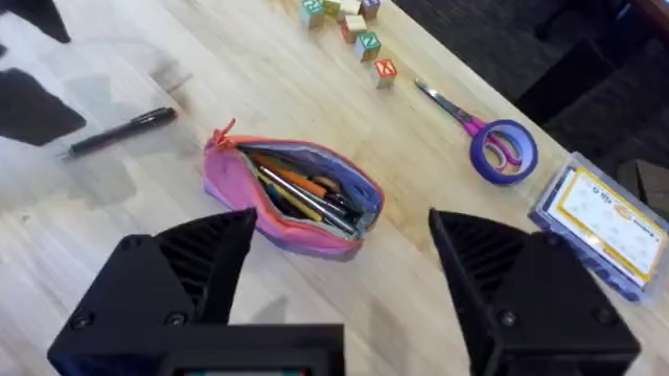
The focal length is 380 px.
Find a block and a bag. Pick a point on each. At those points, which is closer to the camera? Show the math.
Block: pixel (368, 43), depth ~ 59.3 cm
Bag: pixel (303, 235), depth ~ 42.5 cm
Depths: 42.5 < 59.3
Closer: bag
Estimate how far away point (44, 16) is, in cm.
37.7
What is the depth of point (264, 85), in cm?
56.5
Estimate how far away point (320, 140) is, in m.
0.549
